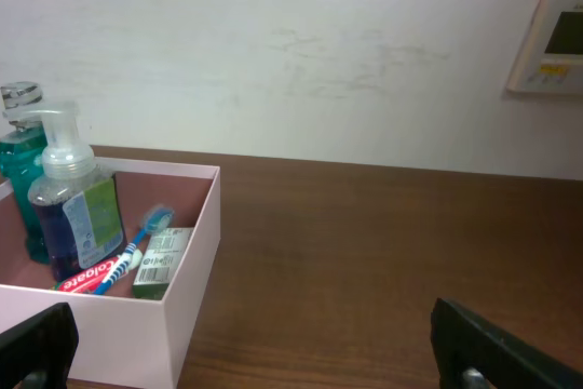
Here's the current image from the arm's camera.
Does the bottle at (72, 198) lie left or right of the jaws?
left
Does the toothpaste tube lie left or right of the jaws?
left
How far in front of the end effector tip, along its axis, is the bottle at (72, 198)? Report lengths in cm.
19.9
if the hand moves 40 centimetres straight ahead, does it still fall short of the toothpaste tube
No
